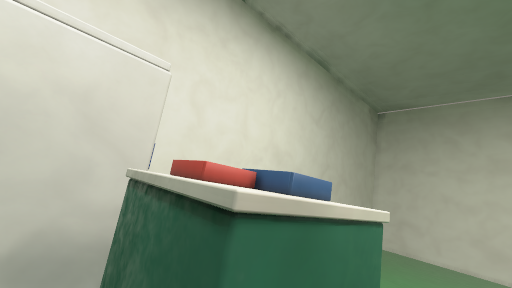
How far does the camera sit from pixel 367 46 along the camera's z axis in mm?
3276

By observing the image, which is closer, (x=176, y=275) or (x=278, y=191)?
(x=176, y=275)

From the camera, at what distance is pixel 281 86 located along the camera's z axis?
3.254 m

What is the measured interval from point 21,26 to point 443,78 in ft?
16.290

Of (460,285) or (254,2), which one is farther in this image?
(460,285)

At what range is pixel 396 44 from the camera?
10.308ft

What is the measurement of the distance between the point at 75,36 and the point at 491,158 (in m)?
5.714

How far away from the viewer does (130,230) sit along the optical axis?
604mm

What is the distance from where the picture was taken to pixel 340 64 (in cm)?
381.2

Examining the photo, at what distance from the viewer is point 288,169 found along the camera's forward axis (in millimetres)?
3283

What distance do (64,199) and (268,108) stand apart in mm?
2476

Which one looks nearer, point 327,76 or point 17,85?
point 17,85

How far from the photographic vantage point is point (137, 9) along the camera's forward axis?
6.649 feet

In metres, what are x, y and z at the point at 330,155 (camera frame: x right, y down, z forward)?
(1.343, 0.207, 4.042)

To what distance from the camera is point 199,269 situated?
1.056 ft

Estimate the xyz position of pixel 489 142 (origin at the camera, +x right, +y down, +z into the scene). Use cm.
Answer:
(412.6, -2.6, 396.1)

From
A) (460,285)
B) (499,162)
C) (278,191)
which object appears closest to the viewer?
(278,191)

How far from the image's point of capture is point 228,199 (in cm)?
29.5

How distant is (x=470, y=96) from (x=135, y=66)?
5.476 meters

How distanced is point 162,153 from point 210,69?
3.485 ft

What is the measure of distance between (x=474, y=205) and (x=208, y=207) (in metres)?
5.355

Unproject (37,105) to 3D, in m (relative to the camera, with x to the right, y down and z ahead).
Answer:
(-0.812, -0.143, 0.833)

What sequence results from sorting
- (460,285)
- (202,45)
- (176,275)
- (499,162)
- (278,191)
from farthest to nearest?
1. (499,162)
2. (460,285)
3. (202,45)
4. (278,191)
5. (176,275)
